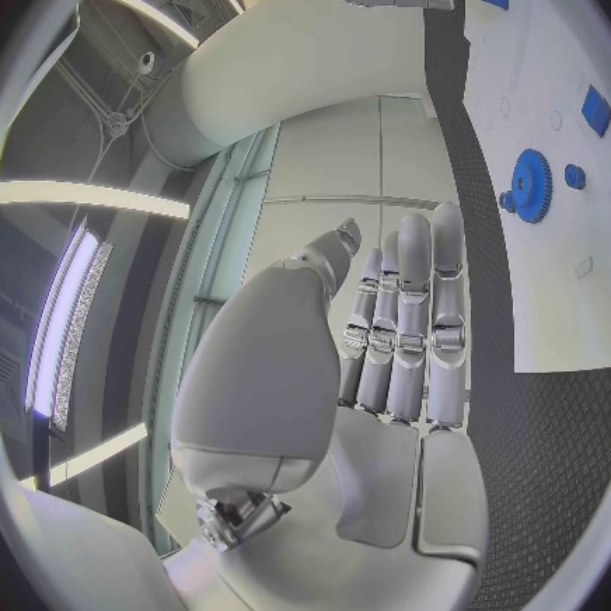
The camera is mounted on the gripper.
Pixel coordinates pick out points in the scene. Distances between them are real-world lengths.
distance from the spot at pixel (252, 206) to the spot at pixel (254, 154) is roughly 0.7m
The estimated depth of the spot at pixel (159, 236) from the camera is 1.6m.
The nearer to the camera, of the spot at pixel (482, 237) and the spot at pixel (362, 219), is the spot at pixel (482, 237).
Between the spot at pixel (259, 156) and the spot at pixel (362, 219), the distance is 1.6m.
